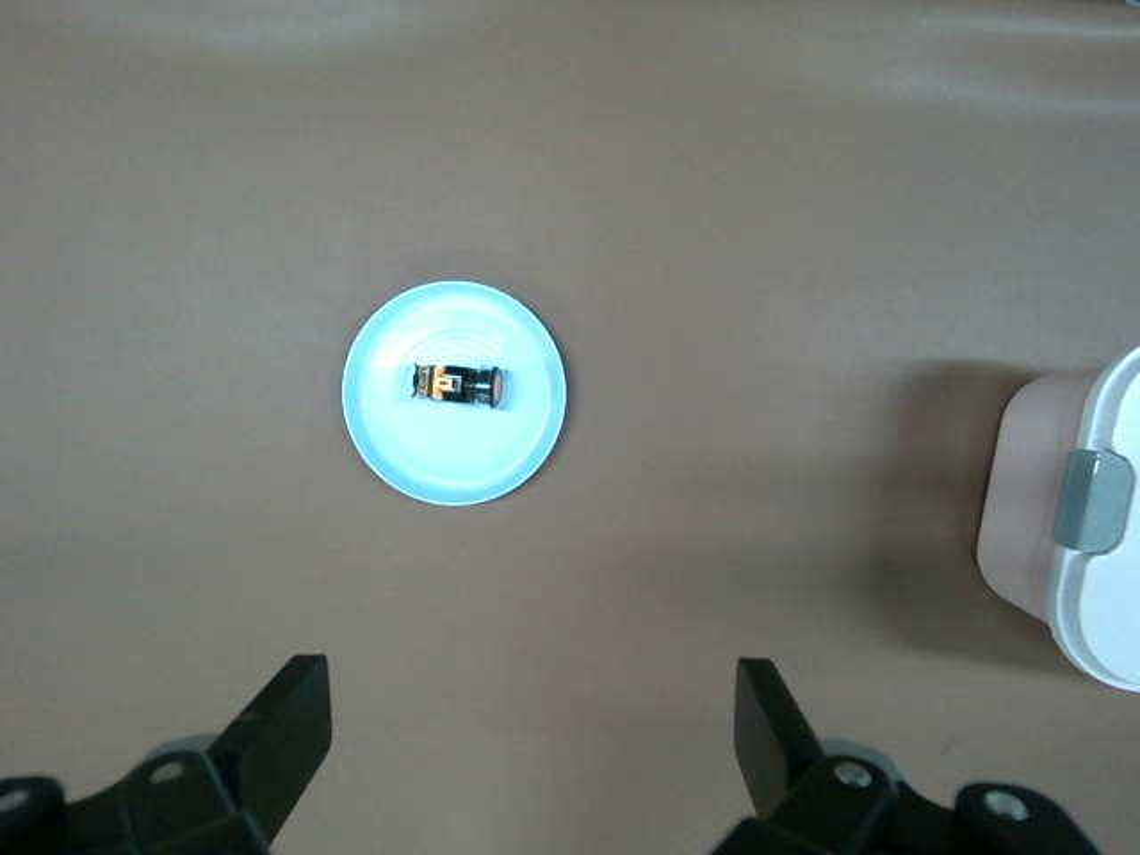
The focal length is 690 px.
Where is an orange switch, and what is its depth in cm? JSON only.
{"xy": [460, 383], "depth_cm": 55.3}
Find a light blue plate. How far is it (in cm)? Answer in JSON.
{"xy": [401, 456], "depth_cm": 58.6}
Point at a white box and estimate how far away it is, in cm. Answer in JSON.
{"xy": [1091, 588], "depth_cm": 43.9}
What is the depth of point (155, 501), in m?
0.59
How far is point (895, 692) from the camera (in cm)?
59.9
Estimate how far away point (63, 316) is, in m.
0.59
